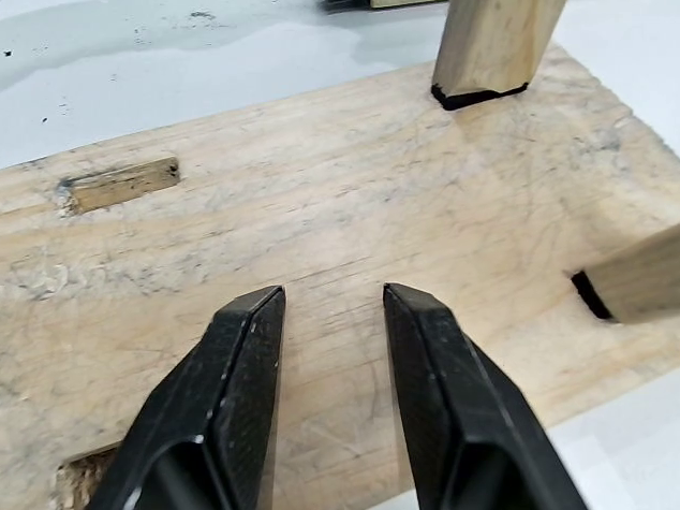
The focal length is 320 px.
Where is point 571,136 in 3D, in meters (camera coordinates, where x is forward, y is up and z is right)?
(0.137, 0.048, 0.094)

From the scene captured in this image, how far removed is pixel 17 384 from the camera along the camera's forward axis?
3.49 inches

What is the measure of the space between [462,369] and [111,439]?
91mm

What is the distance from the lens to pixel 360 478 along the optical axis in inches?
3.16

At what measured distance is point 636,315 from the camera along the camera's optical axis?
0.094 meters

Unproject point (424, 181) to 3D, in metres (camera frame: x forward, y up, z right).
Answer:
(0.127, 0.028, 0.032)

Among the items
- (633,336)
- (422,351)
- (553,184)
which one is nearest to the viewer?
(422,351)

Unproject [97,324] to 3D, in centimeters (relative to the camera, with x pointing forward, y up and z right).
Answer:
(9.8, -2.1, -7.4)

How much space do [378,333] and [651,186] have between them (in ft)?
0.390

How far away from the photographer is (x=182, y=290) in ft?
0.344

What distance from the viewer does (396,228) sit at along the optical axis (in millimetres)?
117

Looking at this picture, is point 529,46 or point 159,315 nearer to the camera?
point 159,315

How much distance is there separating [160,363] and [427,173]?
11.3 cm

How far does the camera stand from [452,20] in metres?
0.133

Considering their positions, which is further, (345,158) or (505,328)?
(345,158)

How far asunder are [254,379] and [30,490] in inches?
2.79

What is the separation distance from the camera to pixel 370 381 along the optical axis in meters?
0.092

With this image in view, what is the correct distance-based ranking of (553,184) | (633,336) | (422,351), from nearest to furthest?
(422,351)
(633,336)
(553,184)

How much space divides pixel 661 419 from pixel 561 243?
0.059 m

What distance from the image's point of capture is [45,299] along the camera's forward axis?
101 mm

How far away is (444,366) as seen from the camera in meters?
0.060
